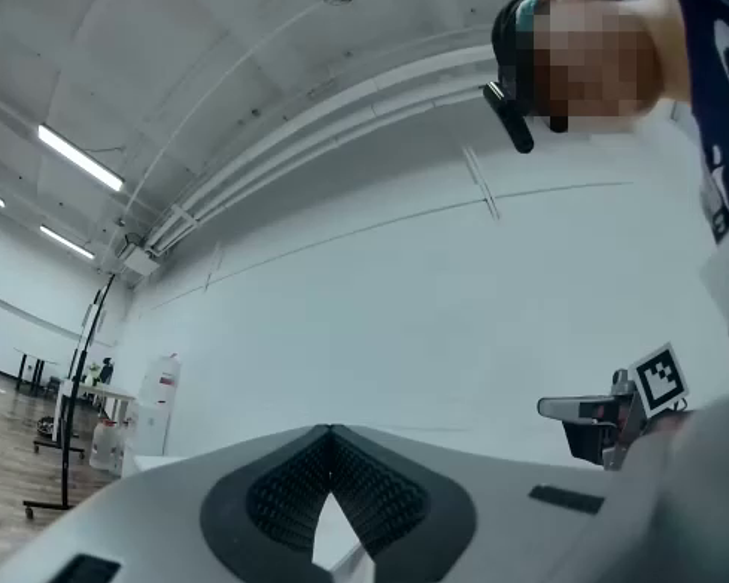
Prompt: How far off is the spot at pixel (279, 275) from whoever took this picture?
Response: Roughly 153 centimeters from the viewpoint.

Prompt: The spot at pixel (380, 316) is how far from the camera?
Response: It's about 107 centimeters away.

Prompt: how far is the spot at pixel (380, 316) from the spot at pixel (127, 354) in real life
Response: It's about 436 centimeters.

Prompt: Which has the lower depth value, the spot at pixel (176, 154) or the spot at pixel (127, 354)?
Response: The spot at pixel (176, 154) is nearer.

Prompt: Is the camera closer to the spot at pixel (400, 194) than to the spot at pixel (336, 169)?
Response: yes

Prompt: Depth of the spot at pixel (267, 415) from the viewer?
Response: Roughly 103 centimeters from the viewpoint.

